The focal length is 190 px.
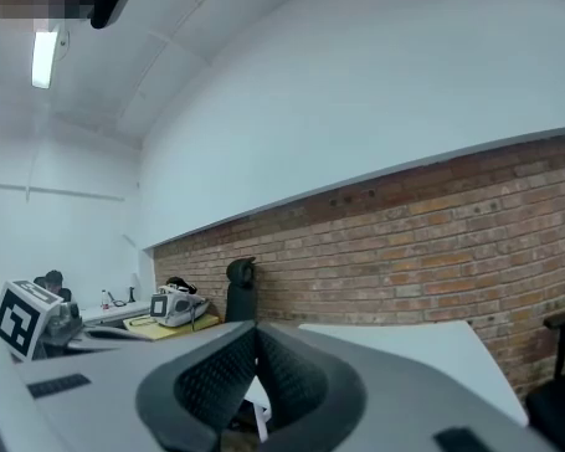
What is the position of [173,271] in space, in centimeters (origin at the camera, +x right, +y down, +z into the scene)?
(-108.0, 44.7, 166.2)

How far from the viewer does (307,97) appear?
860 millimetres

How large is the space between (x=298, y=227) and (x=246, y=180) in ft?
1.29

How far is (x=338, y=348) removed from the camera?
2.95 inches

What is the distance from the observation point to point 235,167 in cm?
108.8

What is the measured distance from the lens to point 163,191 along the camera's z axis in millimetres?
1586

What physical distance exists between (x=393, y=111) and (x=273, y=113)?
0.60m

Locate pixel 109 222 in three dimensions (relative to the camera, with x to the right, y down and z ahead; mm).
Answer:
(-1930, -52, 1642)

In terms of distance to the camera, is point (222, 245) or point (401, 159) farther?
point (222, 245)

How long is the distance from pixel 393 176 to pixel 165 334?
4.770ft

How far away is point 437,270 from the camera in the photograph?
64.9 centimetres

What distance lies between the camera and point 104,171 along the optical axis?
65.03 inches

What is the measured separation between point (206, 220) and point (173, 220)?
0.48m

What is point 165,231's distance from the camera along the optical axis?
1.51 metres

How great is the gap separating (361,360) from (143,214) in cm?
242.8

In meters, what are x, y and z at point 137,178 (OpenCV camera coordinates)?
(-1.845, -0.632, 1.995)

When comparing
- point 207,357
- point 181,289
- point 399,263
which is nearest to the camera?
point 207,357

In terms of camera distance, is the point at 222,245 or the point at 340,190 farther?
the point at 222,245

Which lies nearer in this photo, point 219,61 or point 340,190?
point 340,190

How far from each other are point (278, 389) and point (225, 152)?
1.26 m

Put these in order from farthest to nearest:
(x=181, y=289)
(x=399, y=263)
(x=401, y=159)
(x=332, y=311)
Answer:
(x=181, y=289), (x=332, y=311), (x=399, y=263), (x=401, y=159)

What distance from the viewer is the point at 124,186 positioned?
1848 mm

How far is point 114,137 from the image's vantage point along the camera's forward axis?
5.857 ft
